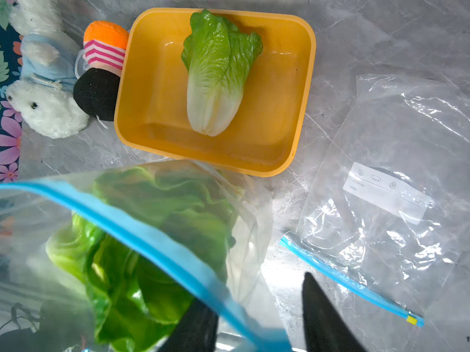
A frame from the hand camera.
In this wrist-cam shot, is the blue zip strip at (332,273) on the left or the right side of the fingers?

It's right for the blue zip strip at (332,273).

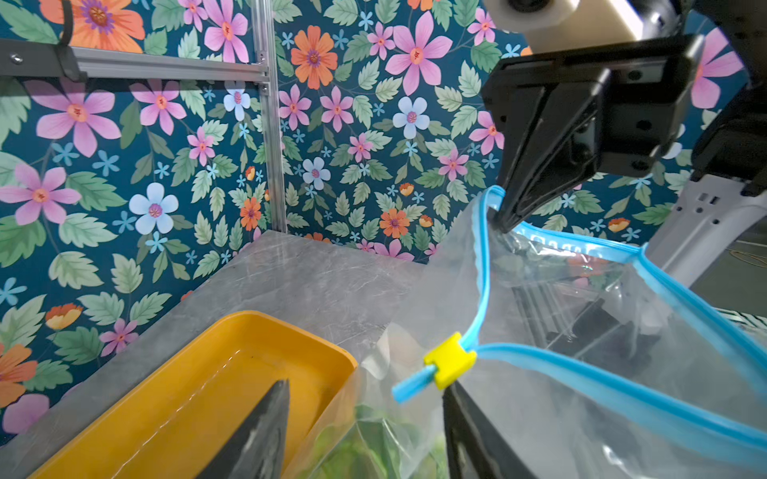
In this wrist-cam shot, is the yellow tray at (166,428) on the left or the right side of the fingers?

It's left for the yellow tray at (166,428).

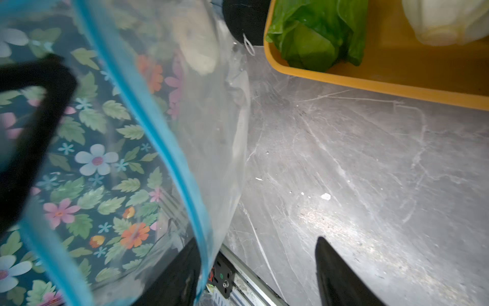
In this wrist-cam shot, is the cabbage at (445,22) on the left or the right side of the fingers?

It's right for the cabbage at (445,22).

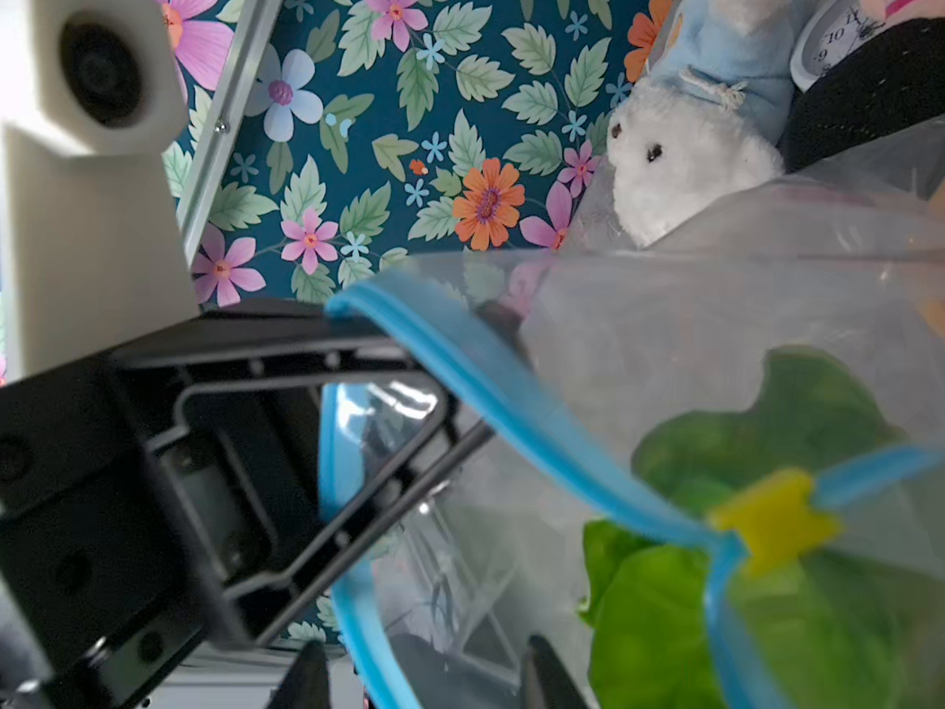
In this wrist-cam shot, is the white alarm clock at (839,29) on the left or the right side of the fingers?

It's right for the white alarm clock at (839,29).

